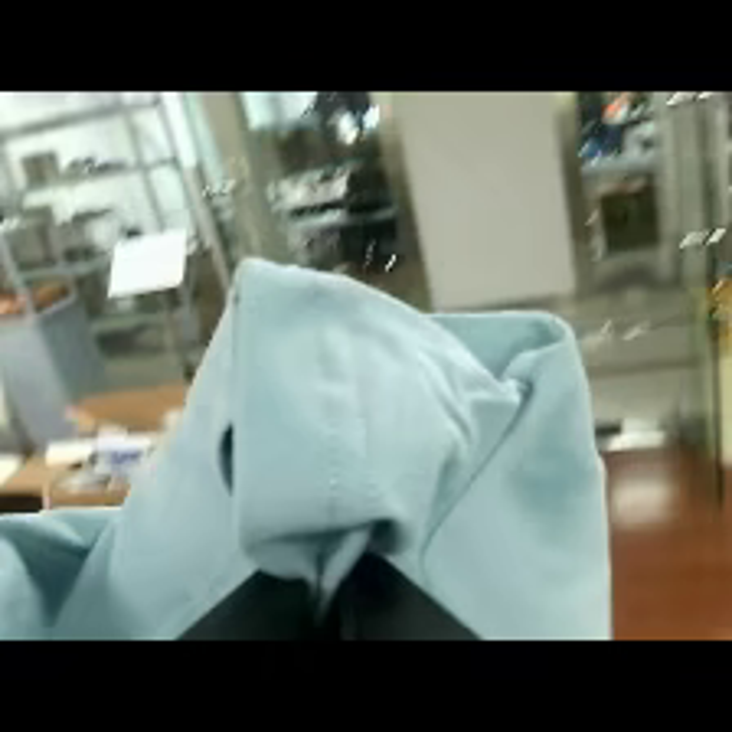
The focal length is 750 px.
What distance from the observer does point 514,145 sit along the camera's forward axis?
135.21 inches

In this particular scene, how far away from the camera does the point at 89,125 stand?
12.131ft

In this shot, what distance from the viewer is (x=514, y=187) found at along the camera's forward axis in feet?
11.56

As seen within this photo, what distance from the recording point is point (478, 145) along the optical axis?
3.44 metres

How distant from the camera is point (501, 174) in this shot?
137.72 inches

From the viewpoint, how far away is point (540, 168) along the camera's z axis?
3.48m

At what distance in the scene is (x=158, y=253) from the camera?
3880mm

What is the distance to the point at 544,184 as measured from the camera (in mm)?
3516

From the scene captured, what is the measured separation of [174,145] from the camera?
3.71 meters
